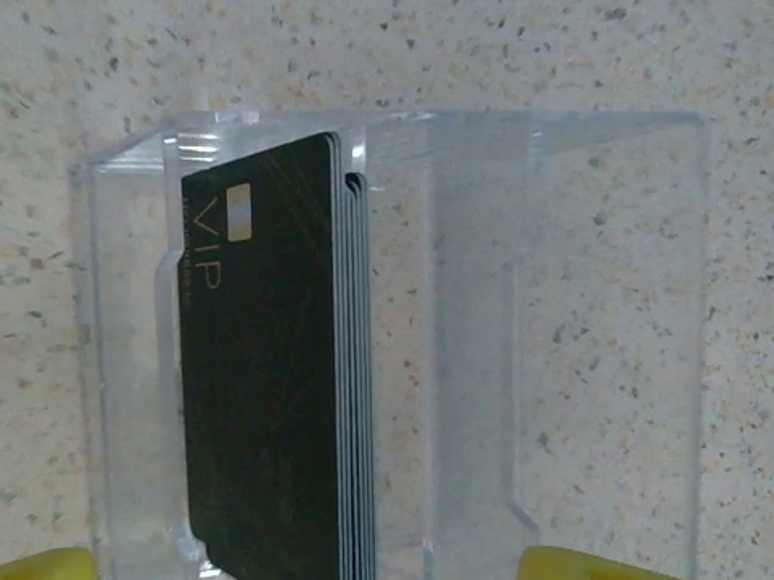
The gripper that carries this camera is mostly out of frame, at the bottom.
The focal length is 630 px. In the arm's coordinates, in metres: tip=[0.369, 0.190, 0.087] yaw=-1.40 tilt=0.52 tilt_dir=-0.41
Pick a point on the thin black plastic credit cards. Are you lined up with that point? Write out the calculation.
Thin black plastic credit cards: pixel (271, 387)
Spot straight below the gripper: (252, 511)
Offset right in the picture ≈ 0.002 m
Offset up in the picture ≈ 0.025 m
Picture right, in the arm's axes = (cos(yaw), sin(yaw)) = (cos(-1.40), sin(-1.40)) = (0.170, -0.985)
Picture up, in the arm's axes = (-sin(yaw), cos(yaw)) = (0.985, 0.170)
Move = offset right * picture right + offset up * picture up = 0.002 * (0.170, -0.985) + 0.025 * (0.985, 0.170) = (0.025, 0.002) m
Goal = tip + move = (0.369, 0.190) + (0.025, 0.002) = (0.394, 0.192) m
Distance to move = sqrt(0.025^2 + 0.002^2) = 0.025 m
Lined up (within 0.02 m)? 0.025 >= 0.02, so no
